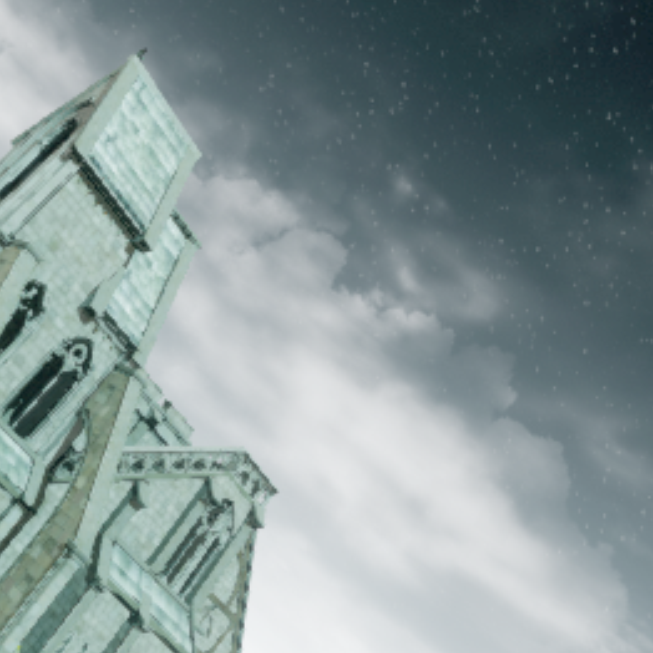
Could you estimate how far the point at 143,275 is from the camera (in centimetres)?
3281

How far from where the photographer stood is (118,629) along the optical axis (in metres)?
34.3

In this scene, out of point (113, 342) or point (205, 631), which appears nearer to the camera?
point (113, 342)

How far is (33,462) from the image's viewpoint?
2976 cm

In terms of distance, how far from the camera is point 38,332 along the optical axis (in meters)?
28.9

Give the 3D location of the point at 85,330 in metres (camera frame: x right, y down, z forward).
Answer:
(-9.38, 0.03, 30.35)

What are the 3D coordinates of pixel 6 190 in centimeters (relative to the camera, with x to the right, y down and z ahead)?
(-1312, -551, 3061)

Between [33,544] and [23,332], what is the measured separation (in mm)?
7052

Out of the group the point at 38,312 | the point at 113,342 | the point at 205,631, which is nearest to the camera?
the point at 38,312

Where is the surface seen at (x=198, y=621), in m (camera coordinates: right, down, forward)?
(-6.90, 14.31, 43.51)

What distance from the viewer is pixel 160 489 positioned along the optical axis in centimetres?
3569

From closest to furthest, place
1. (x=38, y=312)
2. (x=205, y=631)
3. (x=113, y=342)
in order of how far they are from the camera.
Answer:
(x=38, y=312)
(x=113, y=342)
(x=205, y=631)

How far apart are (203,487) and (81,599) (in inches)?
289

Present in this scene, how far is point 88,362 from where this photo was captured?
101ft

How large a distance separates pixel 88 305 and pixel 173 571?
54.4ft

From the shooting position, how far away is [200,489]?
37.3m

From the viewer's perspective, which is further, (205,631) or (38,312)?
(205,631)

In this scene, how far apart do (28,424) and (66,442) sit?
8.56 ft

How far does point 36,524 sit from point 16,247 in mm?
11245

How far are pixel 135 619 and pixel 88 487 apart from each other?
350 inches

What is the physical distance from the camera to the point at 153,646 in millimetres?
35858

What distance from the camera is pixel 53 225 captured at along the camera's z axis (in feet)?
92.8
